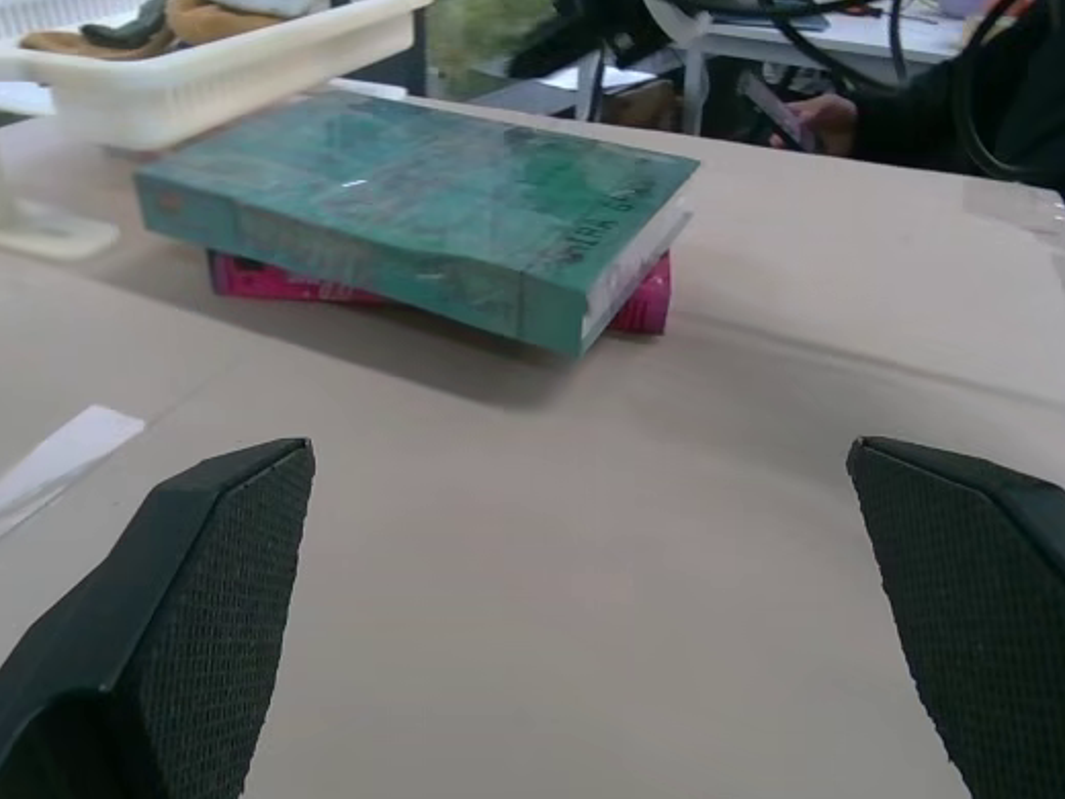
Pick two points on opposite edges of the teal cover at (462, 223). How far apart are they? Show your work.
Real size ≈ 24.3 cm
Endpoints: (158, 161), (653, 262)
Size in the image = sqrt((653 - 158)^2 + (262 - 161)^2) = 505 px
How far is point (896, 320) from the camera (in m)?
0.406
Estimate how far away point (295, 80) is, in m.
0.517
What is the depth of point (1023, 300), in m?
0.430
